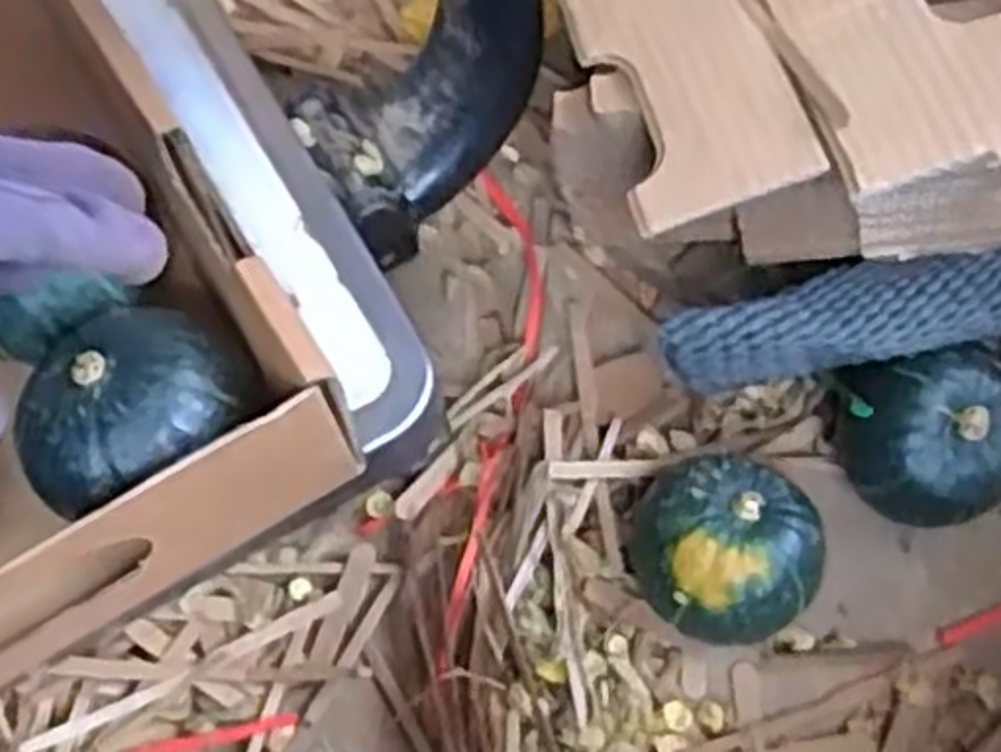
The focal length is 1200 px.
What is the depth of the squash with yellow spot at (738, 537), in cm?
46.1
